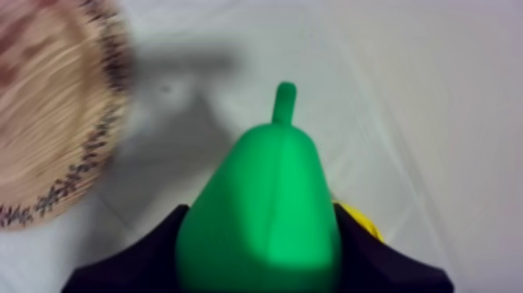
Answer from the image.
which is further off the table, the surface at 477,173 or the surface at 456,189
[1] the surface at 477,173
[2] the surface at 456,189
1
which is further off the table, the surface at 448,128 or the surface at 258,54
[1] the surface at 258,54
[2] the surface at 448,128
2
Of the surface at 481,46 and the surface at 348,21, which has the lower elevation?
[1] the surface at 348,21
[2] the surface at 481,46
1
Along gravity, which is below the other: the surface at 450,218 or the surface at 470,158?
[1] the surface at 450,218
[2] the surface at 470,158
1
